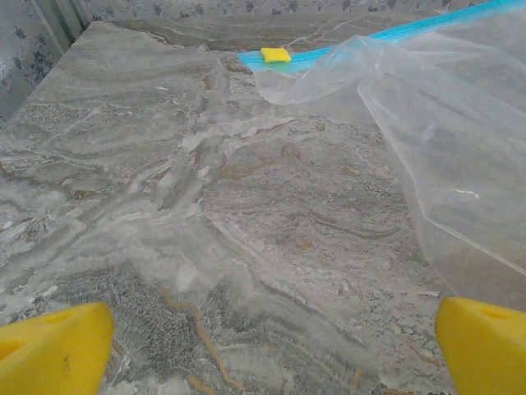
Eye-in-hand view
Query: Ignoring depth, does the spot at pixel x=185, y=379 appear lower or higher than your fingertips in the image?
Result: lower
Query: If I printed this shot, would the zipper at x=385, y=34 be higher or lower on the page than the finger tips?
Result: higher
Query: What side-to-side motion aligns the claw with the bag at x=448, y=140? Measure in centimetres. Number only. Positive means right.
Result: +12.4
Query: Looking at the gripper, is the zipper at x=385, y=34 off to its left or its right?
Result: right
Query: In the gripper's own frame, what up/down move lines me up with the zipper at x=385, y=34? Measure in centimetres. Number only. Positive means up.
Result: +8.1
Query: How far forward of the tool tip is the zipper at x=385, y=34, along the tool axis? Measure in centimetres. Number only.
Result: 28.3
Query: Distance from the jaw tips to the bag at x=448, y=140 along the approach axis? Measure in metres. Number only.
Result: 0.152
